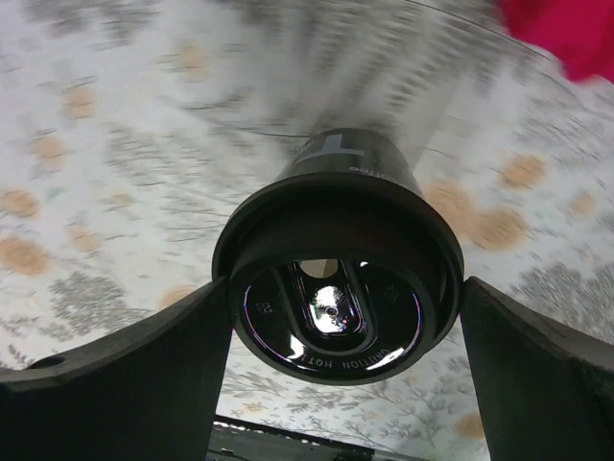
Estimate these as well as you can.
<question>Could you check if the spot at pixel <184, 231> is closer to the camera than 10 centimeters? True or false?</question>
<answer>false</answer>
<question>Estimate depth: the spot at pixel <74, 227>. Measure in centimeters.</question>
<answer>25.8 centimeters</answer>
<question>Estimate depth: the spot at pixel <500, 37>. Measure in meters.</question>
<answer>0.187 meters</answer>
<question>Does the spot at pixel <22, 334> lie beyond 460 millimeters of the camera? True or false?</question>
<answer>false</answer>
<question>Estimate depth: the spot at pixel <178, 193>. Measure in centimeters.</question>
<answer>24.2 centimeters</answer>
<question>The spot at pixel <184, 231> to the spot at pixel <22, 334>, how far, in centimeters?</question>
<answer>15.5 centimeters</answer>
